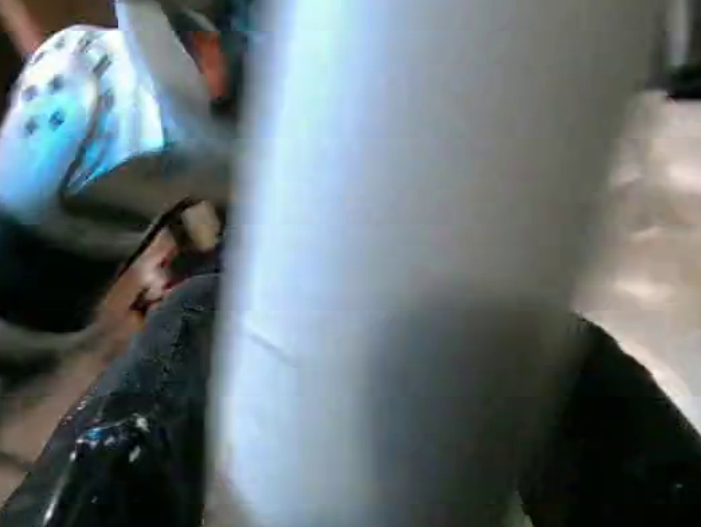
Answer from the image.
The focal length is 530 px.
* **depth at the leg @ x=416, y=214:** 5.0 centimetres.
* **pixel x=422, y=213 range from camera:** 5.0 centimetres.
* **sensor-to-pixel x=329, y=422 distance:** 5.9 centimetres.
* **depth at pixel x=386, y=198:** 5.0 centimetres.
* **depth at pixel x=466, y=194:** 4.9 centimetres.
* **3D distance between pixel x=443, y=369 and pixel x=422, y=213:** 1.7 centimetres.
